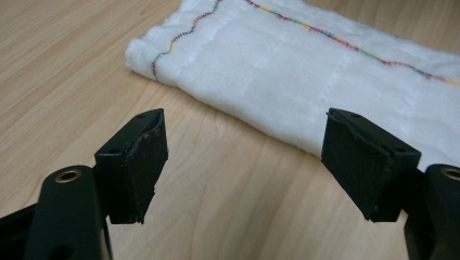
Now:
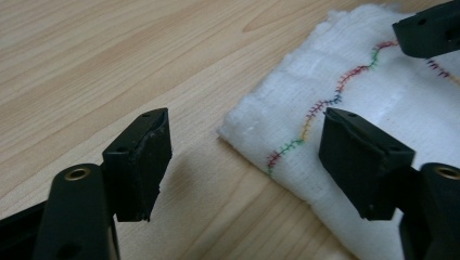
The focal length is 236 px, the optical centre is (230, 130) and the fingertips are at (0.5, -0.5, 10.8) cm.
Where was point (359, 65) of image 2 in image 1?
[205, 12]
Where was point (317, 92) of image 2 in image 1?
[179, 31]
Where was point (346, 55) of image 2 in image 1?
[198, 9]
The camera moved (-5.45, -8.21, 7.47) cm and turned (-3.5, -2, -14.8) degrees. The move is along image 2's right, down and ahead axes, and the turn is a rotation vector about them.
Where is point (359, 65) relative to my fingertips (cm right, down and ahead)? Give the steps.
Match in image 1: (205, 12)
Lens distortion: small
Without the rotation = (205, 12) rotated by (3.5, 2, 14.8) degrees = (246, -8)
Disparity in x = 246 - 359 = -113 px
Pixels from centre = 246 - 230 = 16 px
Depth = (focal length * move right - pixels from centre * move ahead) / disparity = (236 * (-5.45) - 16 * 7.47) / (-113) = (-1286.2 - 119.52) / (-113) = -1405.72 / (-113) = 12.4 cm
Right of the camera = (x - centre x) * depth / focal length = (359 - 230) * 12.4 / 236 = 6.8 cm
Down from the camera = (y - centre y) * depth / focal length = (65 - 130) * 12.4 / 236 = -3.4 cm
From the fingertips = (right, down, depth) - fingertips = (6.8, -3.4, 12.4) - (0.5, -0.5, 10.8) = (6.3, -2.9, 1.6) cm
Between the fingers? no
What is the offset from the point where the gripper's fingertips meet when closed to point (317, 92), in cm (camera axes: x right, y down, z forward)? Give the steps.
Match in image 1: (179, 31)
Lens distortion: small
Without the rotation = (179, 31) rotated by (3.5, 2, 14.8) degrees = (216, 5)
Disparity in x = 216 - 317 = -101 px
Pixels from centre = 216 - 230 = -14 px
Depth = (focal length * move right - pixels from centre * move ahead) / disparity = (236 * (-5.45) - (-14) * 7.47) / (-101) = (-1286.2 - (-104.58)) / (-101) = -1181.62 / (-101) = 11.7 cm
Right of the camera = (x - centre x) * depth / focal length = (317 - 230) * 11.7 / 236 = 4.3 cm
Down from the camera = (y - centre y) * depth / focal length = (92 - 130) * 11.7 / 236 = -1.9 cm
From the fingertips = (right, down, depth) - fingertips = (4.3, -1.9, 11.7) - (0.5, -0.5, 10.8) = (3.8, -1.4, 0.9) cm
Between the fingers? maybe
